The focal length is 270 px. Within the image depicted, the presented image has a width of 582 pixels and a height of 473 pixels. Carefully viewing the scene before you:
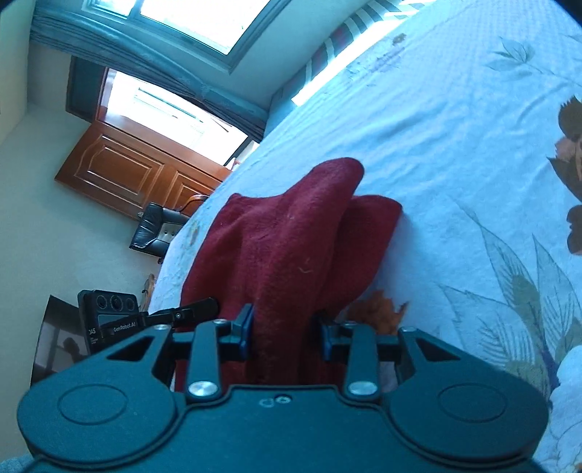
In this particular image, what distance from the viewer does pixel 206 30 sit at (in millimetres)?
1483

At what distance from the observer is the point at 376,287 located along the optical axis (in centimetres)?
18.0

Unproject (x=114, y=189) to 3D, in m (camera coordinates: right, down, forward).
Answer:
(-1.567, -0.538, 2.090)

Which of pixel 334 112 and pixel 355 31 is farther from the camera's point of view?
pixel 355 31

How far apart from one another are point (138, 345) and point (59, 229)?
8.386 ft

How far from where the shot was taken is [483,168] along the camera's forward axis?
13.8cm

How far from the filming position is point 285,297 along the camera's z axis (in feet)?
0.371

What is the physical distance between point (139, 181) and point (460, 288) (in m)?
2.668

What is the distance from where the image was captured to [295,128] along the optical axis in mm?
440

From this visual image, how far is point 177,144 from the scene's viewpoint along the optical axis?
258.0 centimetres

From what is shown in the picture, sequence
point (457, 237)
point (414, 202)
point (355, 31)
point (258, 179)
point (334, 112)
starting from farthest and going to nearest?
point (355, 31) > point (258, 179) > point (334, 112) > point (414, 202) > point (457, 237)

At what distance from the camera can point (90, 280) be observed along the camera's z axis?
6.069 feet

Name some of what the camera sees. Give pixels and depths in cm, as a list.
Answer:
- wooden door (134, 174): 222.8 cm

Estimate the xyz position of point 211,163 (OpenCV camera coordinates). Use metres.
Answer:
(-0.806, -0.923, 2.776)

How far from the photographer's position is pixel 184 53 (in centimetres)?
151.3

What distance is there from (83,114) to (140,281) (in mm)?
1873

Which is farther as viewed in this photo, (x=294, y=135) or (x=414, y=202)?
(x=294, y=135)

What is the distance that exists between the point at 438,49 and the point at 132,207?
8.263 ft
